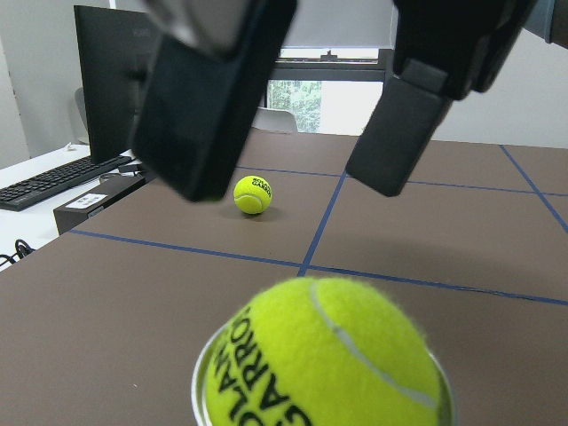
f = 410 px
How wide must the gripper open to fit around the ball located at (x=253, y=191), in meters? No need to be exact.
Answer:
Somewhere near 0.07 meters.
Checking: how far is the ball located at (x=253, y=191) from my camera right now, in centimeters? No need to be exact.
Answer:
71 centimeters from the camera.
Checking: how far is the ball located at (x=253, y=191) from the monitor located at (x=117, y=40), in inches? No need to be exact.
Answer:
It's about 20 inches.
